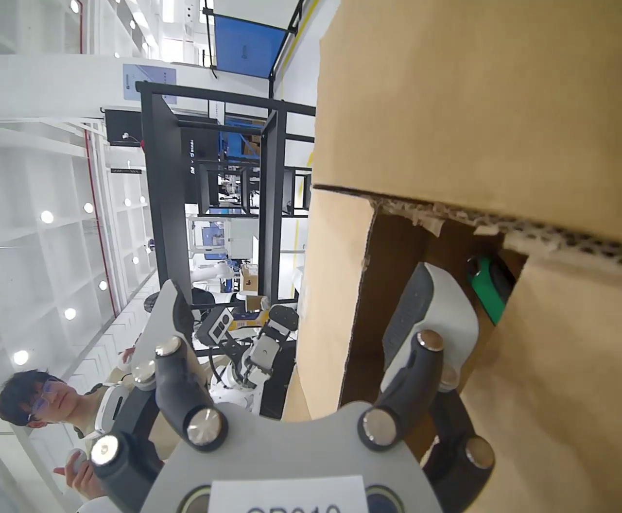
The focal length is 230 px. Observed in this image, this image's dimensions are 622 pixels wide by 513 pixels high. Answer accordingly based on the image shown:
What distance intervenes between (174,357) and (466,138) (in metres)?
0.122

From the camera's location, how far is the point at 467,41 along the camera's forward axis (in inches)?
2.86

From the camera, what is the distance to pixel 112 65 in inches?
103.77

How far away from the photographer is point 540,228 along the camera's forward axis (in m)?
0.065

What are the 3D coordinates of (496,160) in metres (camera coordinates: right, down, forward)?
(0.061, -0.030, 0.071)

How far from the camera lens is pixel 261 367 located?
0.380 metres

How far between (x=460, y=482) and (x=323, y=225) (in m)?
0.185

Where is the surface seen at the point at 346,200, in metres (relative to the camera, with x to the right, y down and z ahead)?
(0.030, -0.040, 0.175)

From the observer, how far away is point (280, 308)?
1.350 ft

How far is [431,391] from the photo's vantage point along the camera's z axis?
0.211 feet

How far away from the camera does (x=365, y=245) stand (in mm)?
152

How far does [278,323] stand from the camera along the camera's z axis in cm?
41.0

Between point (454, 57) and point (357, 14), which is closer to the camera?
point (454, 57)

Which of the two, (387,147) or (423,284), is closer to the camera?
(423,284)

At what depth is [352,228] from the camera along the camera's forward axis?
16.8cm

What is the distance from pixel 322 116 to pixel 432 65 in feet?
0.408

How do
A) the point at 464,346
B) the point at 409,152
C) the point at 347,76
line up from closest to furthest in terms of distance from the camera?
the point at 464,346, the point at 409,152, the point at 347,76

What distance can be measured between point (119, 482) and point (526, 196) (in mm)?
133

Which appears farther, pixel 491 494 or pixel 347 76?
pixel 347 76

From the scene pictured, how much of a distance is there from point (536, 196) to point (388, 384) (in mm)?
68

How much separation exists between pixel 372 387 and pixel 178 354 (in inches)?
11.36

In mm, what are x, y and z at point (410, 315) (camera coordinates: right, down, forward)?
(38, 22, 86)

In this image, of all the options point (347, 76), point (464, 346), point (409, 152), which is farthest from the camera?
point (347, 76)
